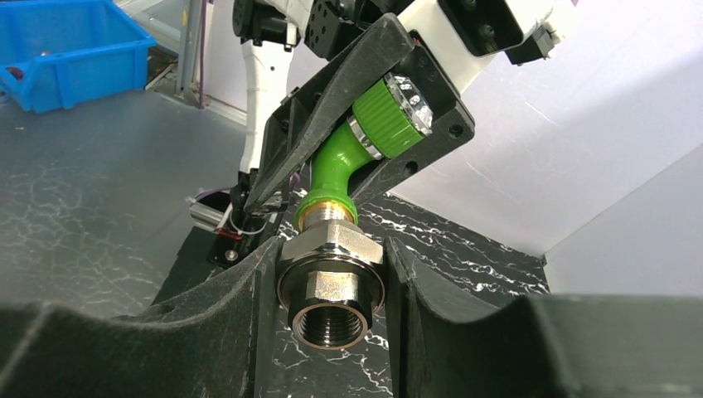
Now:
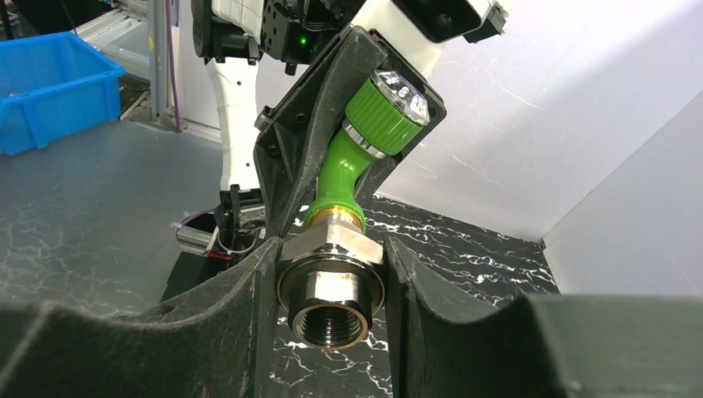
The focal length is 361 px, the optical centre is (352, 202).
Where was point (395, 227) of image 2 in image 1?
[402, 226]
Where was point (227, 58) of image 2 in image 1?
[264, 42]
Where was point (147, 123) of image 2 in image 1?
[171, 95]
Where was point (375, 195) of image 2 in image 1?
[386, 193]
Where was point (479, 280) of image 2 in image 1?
[478, 288]
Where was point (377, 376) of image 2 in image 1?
[370, 370]
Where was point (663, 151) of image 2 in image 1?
[677, 183]
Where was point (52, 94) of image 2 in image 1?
[84, 58]
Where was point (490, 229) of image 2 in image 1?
[494, 239]
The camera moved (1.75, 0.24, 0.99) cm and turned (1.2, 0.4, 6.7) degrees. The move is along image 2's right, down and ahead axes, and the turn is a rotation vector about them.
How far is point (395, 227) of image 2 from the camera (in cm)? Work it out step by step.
Same point in image 1: (402, 226)
Lens distortion: small
With the camera's turn undone = (402, 226) rotated by (-1.2, -0.4, -6.7) degrees = (402, 228)
Parallax in x = 402 − 395 = 7 px, too small to triangulate
Depth by eye ≈ 82.3 cm
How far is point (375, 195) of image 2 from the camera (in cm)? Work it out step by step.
Same point in image 1: (386, 193)
Lens distortion: small
With the camera's turn undone = (386, 193) rotated by (-1.2, -0.4, -6.7) degrees = (383, 197)
Parallax in x = 383 − 375 = 8 px, too small to triangulate
Depth by eye ≈ 87.7 cm
